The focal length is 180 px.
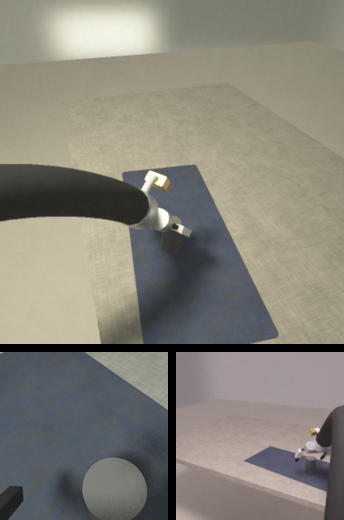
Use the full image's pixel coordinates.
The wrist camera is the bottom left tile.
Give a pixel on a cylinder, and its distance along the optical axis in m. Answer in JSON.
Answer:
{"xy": [114, 492], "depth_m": 0.121}

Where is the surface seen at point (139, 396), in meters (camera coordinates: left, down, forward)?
(-0.083, -0.059, 0.260)

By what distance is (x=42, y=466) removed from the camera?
21.7 cm

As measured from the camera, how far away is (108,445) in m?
0.223

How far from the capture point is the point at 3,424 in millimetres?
254

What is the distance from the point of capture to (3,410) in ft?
0.877

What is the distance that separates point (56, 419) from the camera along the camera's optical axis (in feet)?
0.822

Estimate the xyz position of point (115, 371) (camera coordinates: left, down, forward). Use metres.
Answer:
(-0.054, -0.109, 0.293)

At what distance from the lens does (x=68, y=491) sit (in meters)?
0.199

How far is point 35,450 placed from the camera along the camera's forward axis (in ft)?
0.749

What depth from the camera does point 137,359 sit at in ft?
0.999
